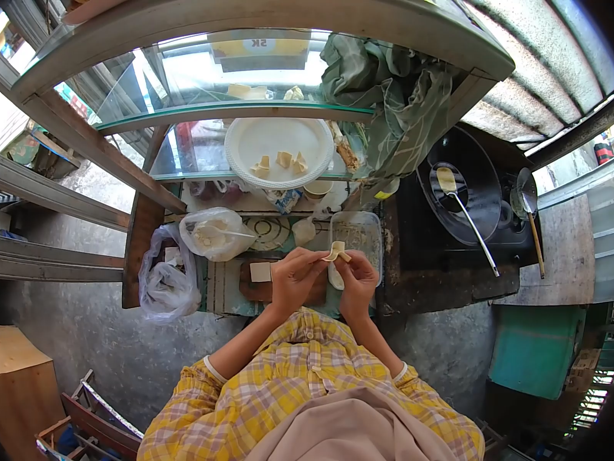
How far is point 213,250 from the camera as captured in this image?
0.482m

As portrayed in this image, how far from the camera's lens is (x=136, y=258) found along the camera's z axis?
46.3 cm

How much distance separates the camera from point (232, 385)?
0.223 m

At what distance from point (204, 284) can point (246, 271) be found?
126 millimetres

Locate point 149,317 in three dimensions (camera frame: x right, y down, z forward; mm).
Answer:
(-346, 196, 414)

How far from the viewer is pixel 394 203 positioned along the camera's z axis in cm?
71.0

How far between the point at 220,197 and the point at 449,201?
666 millimetres

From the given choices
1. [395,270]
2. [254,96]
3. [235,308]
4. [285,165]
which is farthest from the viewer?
[395,270]

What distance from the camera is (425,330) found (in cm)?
145.0

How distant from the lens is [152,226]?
20.80 inches

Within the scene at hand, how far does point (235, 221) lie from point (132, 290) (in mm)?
310

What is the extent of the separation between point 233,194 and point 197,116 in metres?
0.221

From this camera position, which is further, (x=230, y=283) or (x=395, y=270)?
(x=395, y=270)

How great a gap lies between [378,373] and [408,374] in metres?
0.139

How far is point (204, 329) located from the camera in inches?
49.09

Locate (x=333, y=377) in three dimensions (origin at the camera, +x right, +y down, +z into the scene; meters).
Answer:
(0.037, 0.187, 0.259)

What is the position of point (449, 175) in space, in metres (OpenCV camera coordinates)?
(0.448, -0.168, 0.628)

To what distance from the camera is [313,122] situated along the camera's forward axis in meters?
0.448

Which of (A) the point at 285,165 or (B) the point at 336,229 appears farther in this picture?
(B) the point at 336,229

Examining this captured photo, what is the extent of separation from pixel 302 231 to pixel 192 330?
43.59 inches

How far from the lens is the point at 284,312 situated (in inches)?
13.46

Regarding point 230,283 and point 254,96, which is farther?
point 230,283

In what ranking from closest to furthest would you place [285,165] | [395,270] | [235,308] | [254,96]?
[285,165], [254,96], [235,308], [395,270]
